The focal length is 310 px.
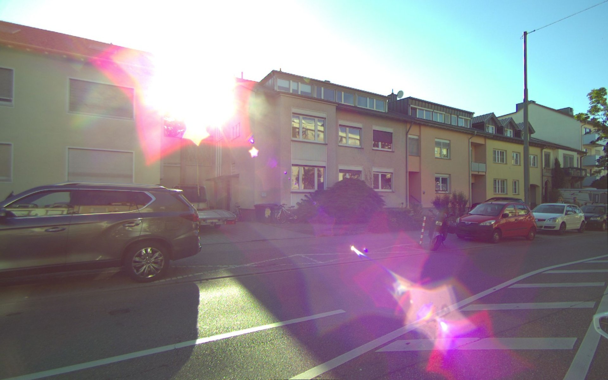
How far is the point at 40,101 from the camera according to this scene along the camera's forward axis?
1402cm

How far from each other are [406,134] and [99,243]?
2417 cm

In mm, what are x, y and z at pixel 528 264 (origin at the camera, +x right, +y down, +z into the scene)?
(5231, 1629, 7348)

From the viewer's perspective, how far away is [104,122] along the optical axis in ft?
49.9

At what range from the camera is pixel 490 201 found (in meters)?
12.8

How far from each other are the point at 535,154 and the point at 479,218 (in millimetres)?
32608

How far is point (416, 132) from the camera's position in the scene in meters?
26.7

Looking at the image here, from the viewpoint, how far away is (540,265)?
714cm

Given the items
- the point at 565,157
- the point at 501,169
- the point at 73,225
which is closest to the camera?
the point at 73,225

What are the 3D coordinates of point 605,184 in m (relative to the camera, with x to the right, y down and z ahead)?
(35.08, -0.93, 36.49)

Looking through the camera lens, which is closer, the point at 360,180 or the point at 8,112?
the point at 8,112

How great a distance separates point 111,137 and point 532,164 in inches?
1655

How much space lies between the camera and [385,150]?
81.1 feet

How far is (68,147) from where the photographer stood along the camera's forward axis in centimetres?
1459

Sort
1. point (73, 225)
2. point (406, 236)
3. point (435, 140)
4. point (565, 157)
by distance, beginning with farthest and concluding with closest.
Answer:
point (565, 157) → point (435, 140) → point (406, 236) → point (73, 225)

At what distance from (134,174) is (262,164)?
23.1ft

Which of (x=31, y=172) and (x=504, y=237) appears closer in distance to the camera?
(x=504, y=237)

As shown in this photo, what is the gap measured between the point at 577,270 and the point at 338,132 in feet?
67.9

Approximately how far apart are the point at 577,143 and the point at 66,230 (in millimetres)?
56501

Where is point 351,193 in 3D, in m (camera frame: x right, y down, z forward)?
(2.74, 0.06, 19.06)

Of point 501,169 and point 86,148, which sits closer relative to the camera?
point 86,148

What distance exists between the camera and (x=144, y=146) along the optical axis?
1611 cm

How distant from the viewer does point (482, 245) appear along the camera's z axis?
10.6m
